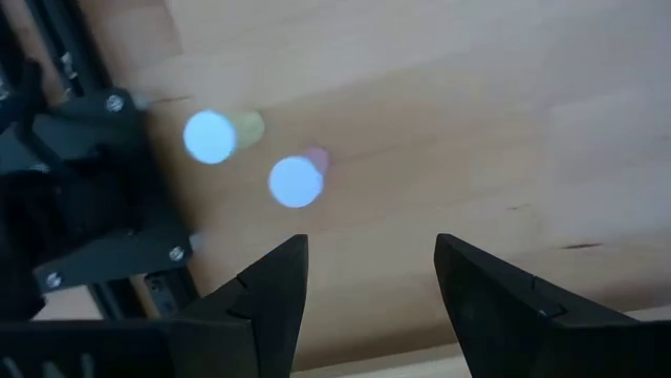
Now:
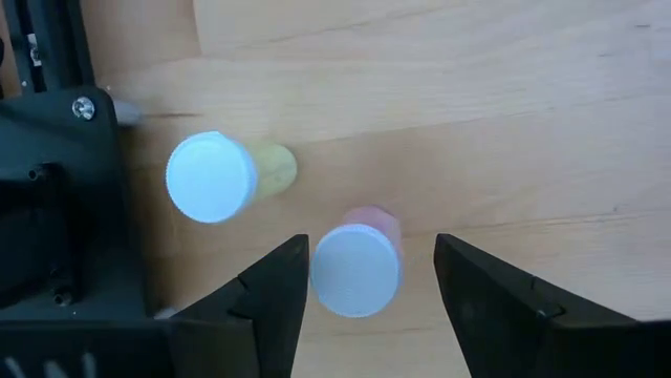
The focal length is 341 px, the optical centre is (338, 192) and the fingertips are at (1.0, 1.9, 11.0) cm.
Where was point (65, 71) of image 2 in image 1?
[93, 78]
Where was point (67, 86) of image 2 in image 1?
[97, 89]
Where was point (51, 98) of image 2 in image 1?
[90, 99]
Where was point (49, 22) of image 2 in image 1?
[77, 44]
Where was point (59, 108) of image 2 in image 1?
[96, 106]
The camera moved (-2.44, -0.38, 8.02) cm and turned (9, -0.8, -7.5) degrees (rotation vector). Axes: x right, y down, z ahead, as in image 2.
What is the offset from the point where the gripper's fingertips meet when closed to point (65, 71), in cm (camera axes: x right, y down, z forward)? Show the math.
In image 1: (93, 78)
Lens distortion: small
Corrected for the turn = (93, 78) rotated by (-9, 0.8, 7.5) degrees = (123, 107)
Shift in x = 123 − 65 = 58 px
Pixels from centre = 123 − 338 = -215 px
Depth = (focal length × move right − pixels from centre × move ahead) / shift = (341 × (-2.44) − (-215) × 8.02) / 58 = (-832.04 − (-1724.3)) / 58 = 892.26 / 58 = 15.4 cm
Right of the camera ≈ -12.6 cm
Down from the camera ≈ -5.5 cm
From the fingertips = (right, down, depth) − fingertips = (-12.6, -5.5, 15.4) − (1.0, 1.9, 11.0) = (-13.6, -7.4, 4.4) cm
Between the fingers? no
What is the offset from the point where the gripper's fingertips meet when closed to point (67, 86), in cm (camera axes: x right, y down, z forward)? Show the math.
In image 1: (97, 89)
Lens distortion: small
Corrected for the turn = (97, 89) rotated by (-9, 0.8, 7.5) degrees = (125, 117)
Shift in x = 125 − 67 = 58 px
Pixels from centre = 125 − 338 = -213 px
Depth = (focal length × move right − pixels from centre × move ahead) / shift = (341 × (-2.44) − (-213) × 8.02) / 58 = (-832.04 − (-1708.26)) / 58 = 876.22 / 58 = 15.1 cm
Right of the camera ≈ -12.2 cm
Down from the camera ≈ -4.7 cm
From the fingertips = (right, down, depth) − fingertips = (-12.2, -4.7, 15.1) − (1.0, 1.9, 11.0) = (-13.2, -6.6, 4.1) cm
Between the fingers? no
